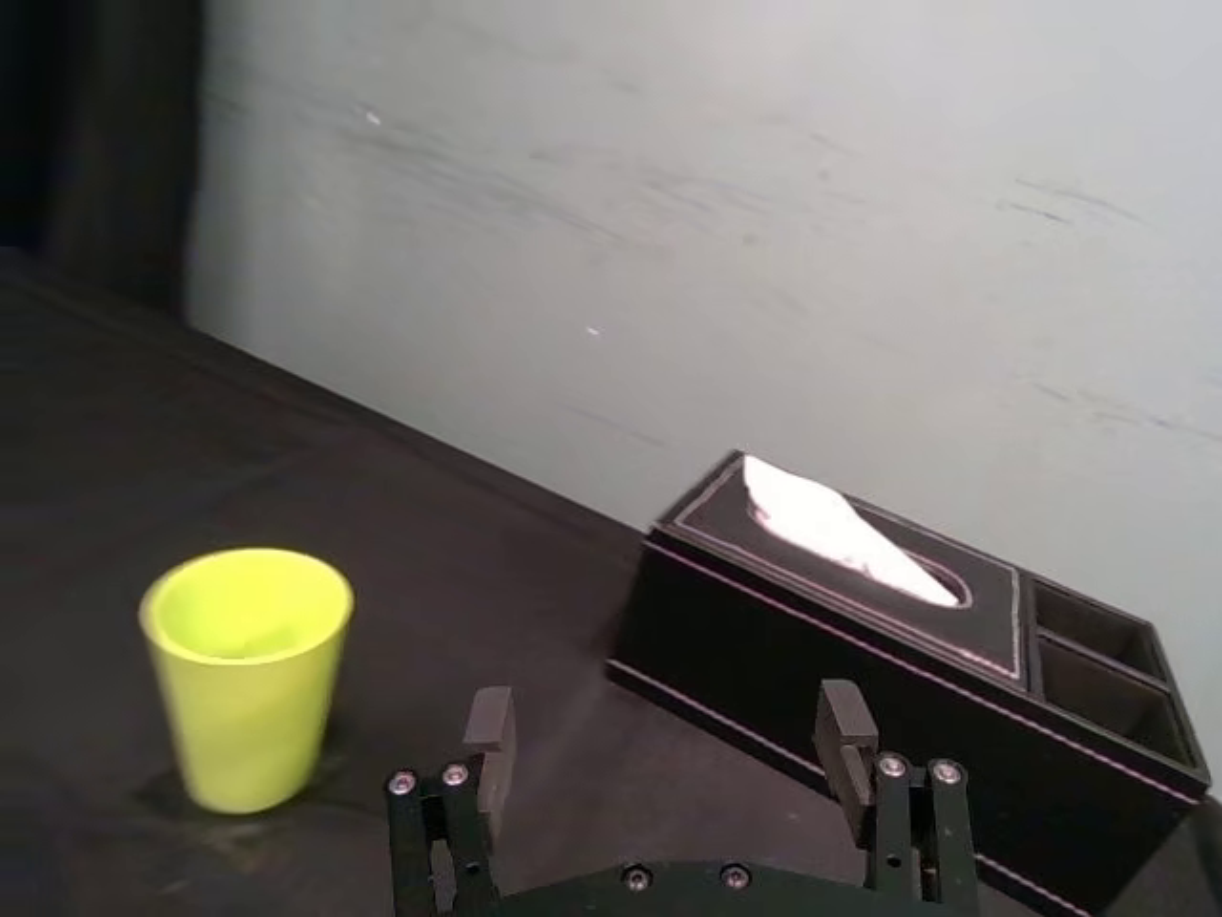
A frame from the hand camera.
Input: Depth to the yellow-green cup located at (243, 625), please. Tell me briefly.
Output: 0.293 metres, roughly.
Input: I'd like the real length of the yellow-green cup located at (243, 625), please. Tell me briefly.
Output: Around 0.094 metres long.
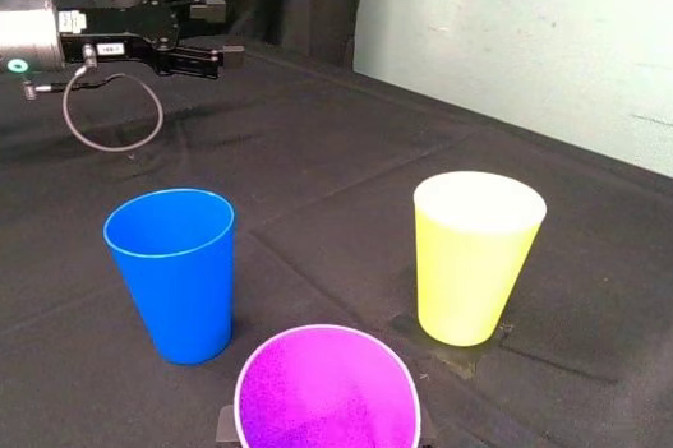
Input: Depth to the yellow-green cup located at (494, 236), please. Tell me briefly.
Output: 0.227 metres, roughly.
Input: I'd like the real length of the blue cup located at (167, 238), please. Tell me briefly.
Output: Around 0.094 metres long.
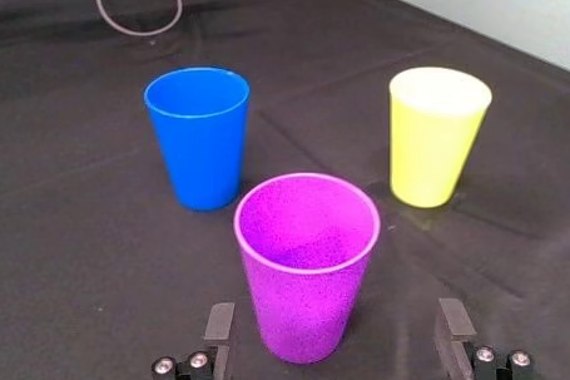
Input: Depth to the blue cup located at (196, 103), please. Tell me briefly.
Output: 0.340 metres, roughly.
